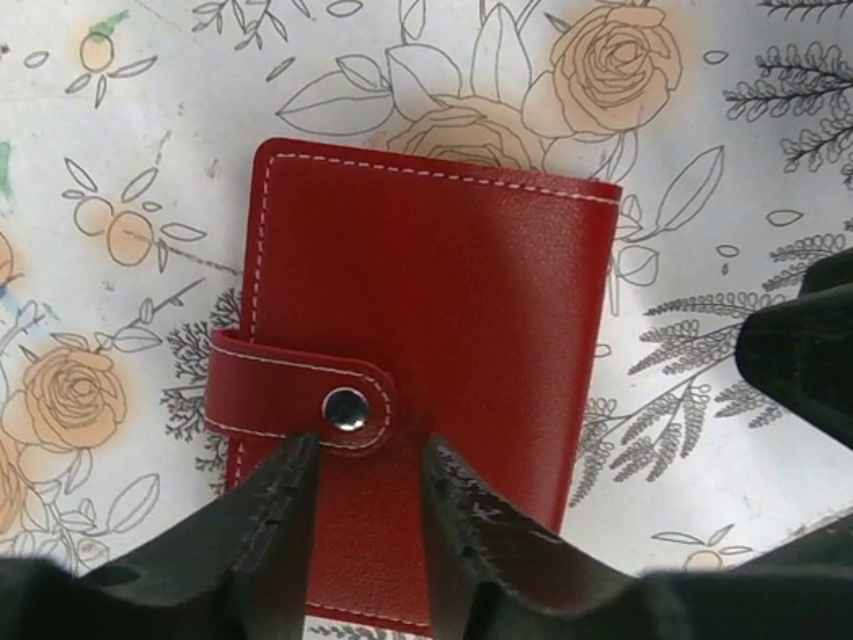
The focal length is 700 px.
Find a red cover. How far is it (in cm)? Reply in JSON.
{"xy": [426, 271], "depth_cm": 14.3}
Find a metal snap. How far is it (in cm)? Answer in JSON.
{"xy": [344, 402], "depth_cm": 14.8}
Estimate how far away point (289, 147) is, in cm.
14.2
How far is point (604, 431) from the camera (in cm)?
16.2
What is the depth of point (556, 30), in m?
0.147
